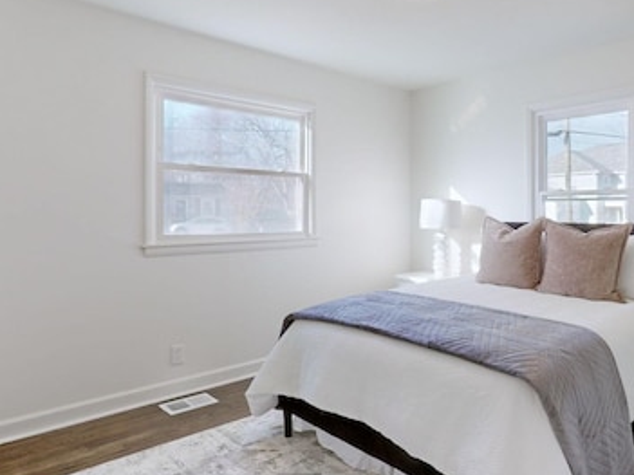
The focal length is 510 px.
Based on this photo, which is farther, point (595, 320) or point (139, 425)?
point (139, 425)

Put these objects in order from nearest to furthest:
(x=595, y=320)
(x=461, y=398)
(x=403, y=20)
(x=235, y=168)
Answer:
1. (x=461, y=398)
2. (x=595, y=320)
3. (x=403, y=20)
4. (x=235, y=168)

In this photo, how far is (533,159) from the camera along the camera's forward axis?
3.78 metres

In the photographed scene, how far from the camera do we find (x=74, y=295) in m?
3.22

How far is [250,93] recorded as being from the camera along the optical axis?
3.80 meters

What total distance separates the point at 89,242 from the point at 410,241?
278 centimetres

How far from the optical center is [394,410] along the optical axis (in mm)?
2057

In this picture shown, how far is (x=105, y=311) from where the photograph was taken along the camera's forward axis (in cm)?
333

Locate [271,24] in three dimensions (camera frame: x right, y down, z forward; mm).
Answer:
(-269, -1362, 3267)

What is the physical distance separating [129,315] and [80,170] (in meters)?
0.92

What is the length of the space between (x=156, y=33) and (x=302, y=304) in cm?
219

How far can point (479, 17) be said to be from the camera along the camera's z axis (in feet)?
9.66

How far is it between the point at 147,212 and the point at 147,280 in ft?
1.43

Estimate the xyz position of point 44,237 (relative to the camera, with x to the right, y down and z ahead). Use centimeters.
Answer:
(-147, -1, 311)

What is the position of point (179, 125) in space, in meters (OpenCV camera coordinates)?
(-0.89, -0.76, 3.58)

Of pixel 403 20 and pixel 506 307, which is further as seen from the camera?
pixel 403 20

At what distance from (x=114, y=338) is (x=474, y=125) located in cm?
313

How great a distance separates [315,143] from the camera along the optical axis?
418 cm

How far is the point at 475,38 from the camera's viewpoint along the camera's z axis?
3.31 m

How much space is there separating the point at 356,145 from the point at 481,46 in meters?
1.41

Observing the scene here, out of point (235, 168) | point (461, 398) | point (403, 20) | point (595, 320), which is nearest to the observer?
point (461, 398)

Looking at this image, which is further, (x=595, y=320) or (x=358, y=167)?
(x=358, y=167)

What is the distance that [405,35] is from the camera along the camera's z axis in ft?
10.9
